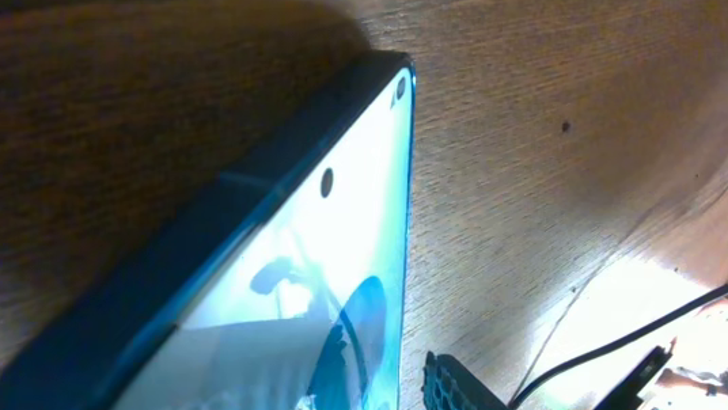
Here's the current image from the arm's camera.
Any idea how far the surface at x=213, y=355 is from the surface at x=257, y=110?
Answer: It comes to 0.038 meters.
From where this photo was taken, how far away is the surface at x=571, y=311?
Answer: Somewhere near 0.241 meters.
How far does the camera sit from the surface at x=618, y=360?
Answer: About 0.435 meters.
